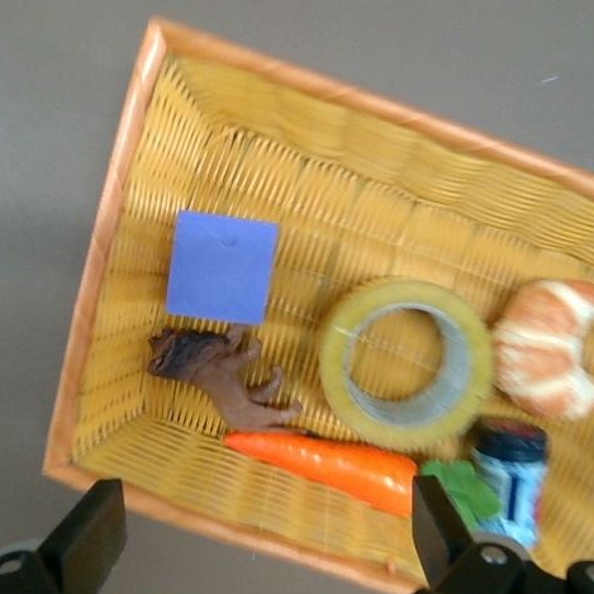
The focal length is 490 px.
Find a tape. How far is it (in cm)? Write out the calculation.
Pixel: (435, 414)
Edge pixels: (319, 363), (490, 363)
Size in pixels = 490 - 319 = 171 px
Actual size ≈ 11.0 cm
Depth = focal length * actual size / size in pixels = 490 * 11.0 / 171 = 31.5 cm
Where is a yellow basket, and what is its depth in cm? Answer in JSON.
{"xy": [379, 189], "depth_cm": 34.3}
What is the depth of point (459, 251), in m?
0.350
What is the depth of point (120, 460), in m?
0.326
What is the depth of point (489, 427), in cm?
34.8
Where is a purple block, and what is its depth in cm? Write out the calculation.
Pixel: (221, 269)
Edge pixels: (214, 320), (228, 217)
Size in pixels = sqrt((228 - 214)^2 + (320 - 217)^2) = 104 px
Actual size ≈ 6.1 cm
Depth = focal length * actual size / size in pixels = 490 * 6.1 / 104 = 28.7 cm
